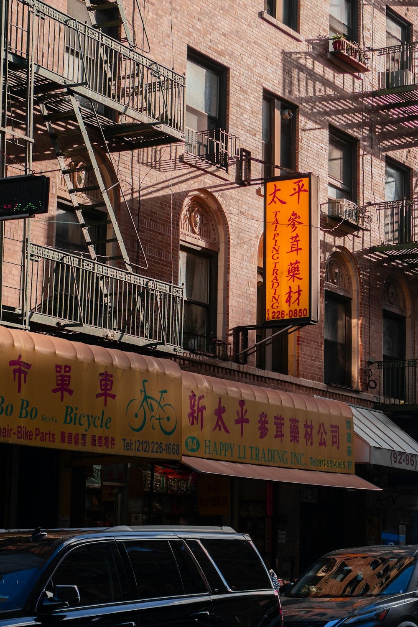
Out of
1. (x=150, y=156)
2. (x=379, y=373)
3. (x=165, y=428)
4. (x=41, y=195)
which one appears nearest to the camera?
(x=41, y=195)

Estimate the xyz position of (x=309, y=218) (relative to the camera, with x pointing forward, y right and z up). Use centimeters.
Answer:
(1683, 178, 168)

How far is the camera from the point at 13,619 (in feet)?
20.9

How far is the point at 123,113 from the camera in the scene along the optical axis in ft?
47.1

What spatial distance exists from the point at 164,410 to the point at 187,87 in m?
6.91

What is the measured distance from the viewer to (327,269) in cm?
2091

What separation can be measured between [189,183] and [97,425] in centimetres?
604

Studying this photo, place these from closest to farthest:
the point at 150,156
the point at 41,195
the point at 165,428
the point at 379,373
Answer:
the point at 41,195
the point at 165,428
the point at 150,156
the point at 379,373

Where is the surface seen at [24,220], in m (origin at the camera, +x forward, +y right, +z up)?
(12.26, -2.38, 1.21)

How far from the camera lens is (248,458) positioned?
15.5 meters

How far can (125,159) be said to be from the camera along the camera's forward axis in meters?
15.7

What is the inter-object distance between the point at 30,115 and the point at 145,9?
15.3ft

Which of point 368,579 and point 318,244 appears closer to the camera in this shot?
point 368,579

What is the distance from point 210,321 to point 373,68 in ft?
30.5

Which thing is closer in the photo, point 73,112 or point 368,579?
point 368,579

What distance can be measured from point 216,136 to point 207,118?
1.31 ft

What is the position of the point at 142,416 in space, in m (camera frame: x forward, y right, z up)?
(13.18, -0.92, -1.44)

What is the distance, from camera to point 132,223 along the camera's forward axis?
15.6 meters

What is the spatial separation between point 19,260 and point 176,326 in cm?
268

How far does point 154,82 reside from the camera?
51.9 ft

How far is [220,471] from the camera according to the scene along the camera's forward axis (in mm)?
13906

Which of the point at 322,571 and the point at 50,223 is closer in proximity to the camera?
the point at 322,571

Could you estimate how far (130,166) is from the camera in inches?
620
